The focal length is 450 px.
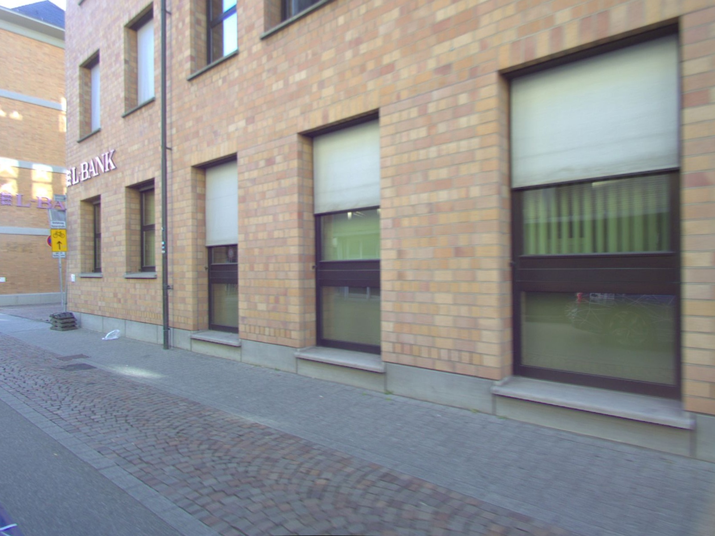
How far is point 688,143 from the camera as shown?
4.01m

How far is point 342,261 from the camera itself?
21.4 ft

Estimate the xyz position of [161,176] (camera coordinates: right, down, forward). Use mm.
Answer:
(-4135, -1880, 9105)

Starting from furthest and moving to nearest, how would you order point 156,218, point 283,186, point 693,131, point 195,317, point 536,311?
1. point 156,218
2. point 195,317
3. point 283,186
4. point 536,311
5. point 693,131

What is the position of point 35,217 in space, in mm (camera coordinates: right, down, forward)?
(-16256, -2457, 21360)

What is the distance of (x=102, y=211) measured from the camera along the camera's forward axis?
1112cm

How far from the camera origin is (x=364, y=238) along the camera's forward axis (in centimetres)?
647

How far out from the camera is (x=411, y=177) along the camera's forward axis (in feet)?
17.4

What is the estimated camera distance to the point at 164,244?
8.65 metres

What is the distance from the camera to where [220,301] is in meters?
8.82

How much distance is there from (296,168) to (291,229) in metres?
0.88

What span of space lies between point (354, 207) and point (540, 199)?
2.43 m

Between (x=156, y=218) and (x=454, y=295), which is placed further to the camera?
(x=156, y=218)

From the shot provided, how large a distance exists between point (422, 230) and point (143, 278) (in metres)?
7.04

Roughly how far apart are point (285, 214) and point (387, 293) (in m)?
1.98

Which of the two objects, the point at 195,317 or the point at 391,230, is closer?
the point at 391,230

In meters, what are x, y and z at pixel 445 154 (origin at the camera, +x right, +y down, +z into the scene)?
(0.99, -1.24, 5.10)

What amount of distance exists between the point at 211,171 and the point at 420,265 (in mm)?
5224

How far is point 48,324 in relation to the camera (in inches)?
527

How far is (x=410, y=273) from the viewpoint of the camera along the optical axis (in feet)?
17.5

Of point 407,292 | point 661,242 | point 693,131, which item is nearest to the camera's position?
point 693,131

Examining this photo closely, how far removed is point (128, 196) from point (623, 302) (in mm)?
10160
